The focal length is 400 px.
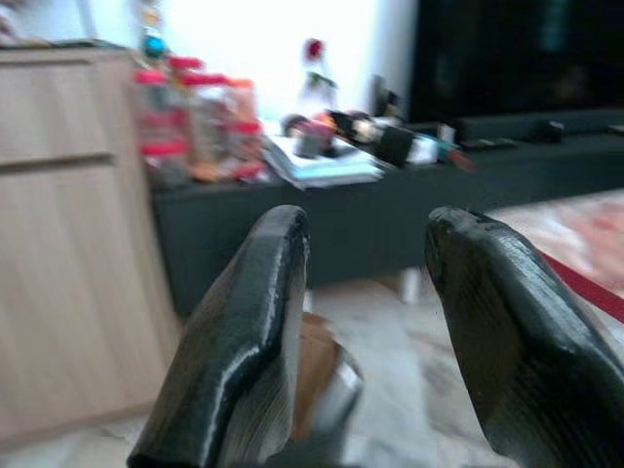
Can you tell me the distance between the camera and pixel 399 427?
3.190 ft

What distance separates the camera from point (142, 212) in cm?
83.4

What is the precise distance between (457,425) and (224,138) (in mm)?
926

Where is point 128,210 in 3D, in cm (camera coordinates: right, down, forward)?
(-34.1, -3.2, 74.0)

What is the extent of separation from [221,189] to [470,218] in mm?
905

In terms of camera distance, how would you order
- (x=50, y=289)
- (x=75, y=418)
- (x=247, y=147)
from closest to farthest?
(x=50, y=289) < (x=75, y=418) < (x=247, y=147)

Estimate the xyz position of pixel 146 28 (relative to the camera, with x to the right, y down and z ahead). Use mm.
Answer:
(-452, -550, 1093)

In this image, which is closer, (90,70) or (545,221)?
(545,221)

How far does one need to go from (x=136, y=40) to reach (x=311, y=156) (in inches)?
24.47

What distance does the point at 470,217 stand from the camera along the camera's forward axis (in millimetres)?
83

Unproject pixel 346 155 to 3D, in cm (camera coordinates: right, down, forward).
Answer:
(9.4, -18.3, 101.0)

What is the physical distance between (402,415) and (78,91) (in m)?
1.00

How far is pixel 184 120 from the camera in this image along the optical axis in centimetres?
97.2

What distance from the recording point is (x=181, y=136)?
98.2cm

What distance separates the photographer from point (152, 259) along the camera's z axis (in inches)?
33.38

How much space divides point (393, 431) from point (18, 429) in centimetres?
85.7

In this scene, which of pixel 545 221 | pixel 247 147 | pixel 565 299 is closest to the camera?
pixel 565 299

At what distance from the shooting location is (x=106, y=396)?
906mm

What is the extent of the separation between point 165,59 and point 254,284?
4.080 ft

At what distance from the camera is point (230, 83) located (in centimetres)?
98.4

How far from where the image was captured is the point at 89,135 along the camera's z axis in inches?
26.18

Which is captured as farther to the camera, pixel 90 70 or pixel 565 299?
pixel 90 70

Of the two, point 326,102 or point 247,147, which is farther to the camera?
point 326,102
